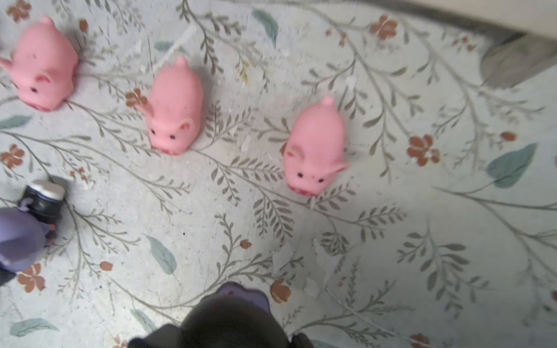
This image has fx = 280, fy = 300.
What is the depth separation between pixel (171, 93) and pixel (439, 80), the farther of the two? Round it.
0.04 meters

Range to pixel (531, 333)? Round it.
0.17 meters

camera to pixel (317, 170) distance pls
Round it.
0.15 meters

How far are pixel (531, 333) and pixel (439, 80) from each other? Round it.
0.14 meters

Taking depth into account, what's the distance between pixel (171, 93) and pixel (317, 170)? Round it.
0.09 meters

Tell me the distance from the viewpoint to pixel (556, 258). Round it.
0.18 meters

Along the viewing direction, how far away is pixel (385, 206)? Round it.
0.18 meters

